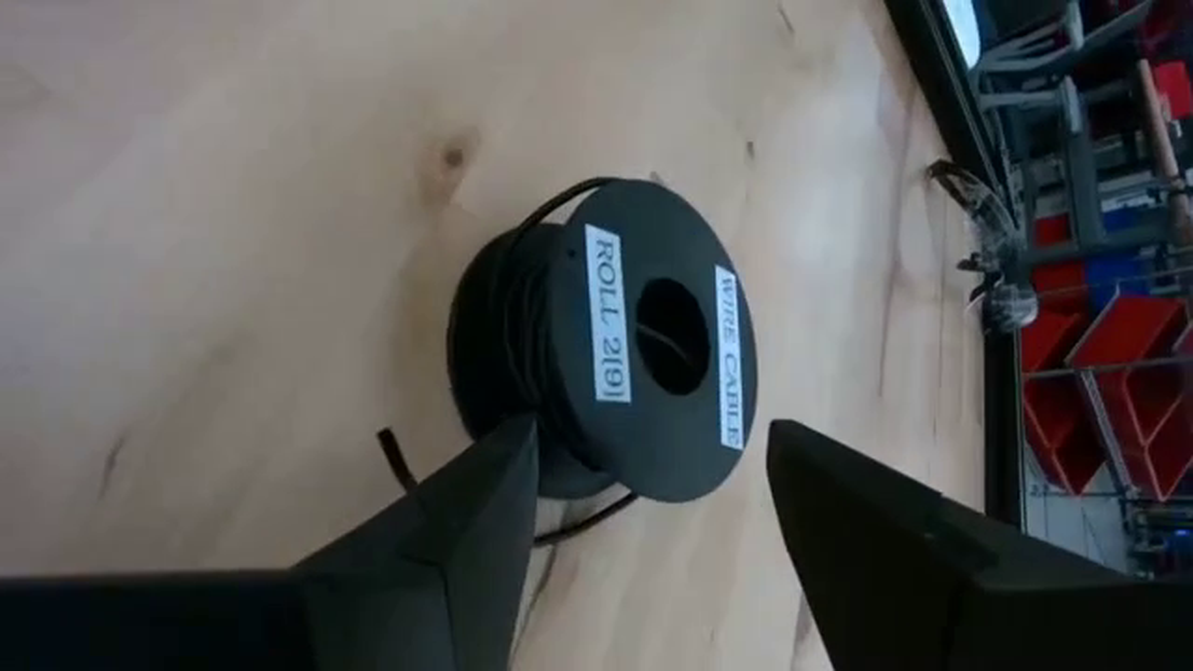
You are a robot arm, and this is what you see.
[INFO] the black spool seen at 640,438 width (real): 7 centimetres
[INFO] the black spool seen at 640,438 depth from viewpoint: 11 centimetres
